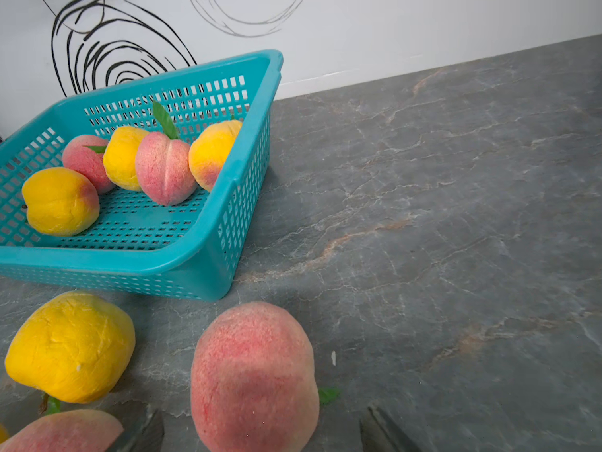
Question: Does `assert z(the pink-red fuzzy toy peach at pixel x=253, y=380) <= z(the green leaf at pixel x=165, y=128)` pass, with z the distance along the camera's optical axis?
Answer: Yes

Question: If I add a logo on one half, which half makes it overlap the part of the teal basket at pixel x=192, y=241, left or right?
Answer: Left

Question: If the photo were a map with north at the top, would the pink-red fuzzy toy peach be north of the green leaf?
Answer: No

Question: If someone wrongly assumed the pink-red fuzzy toy peach and the green leaf were equally far from the camera, would they underestimate or overestimate how big the pink-red fuzzy toy peach is compared with the green leaf?
Answer: Overestimate

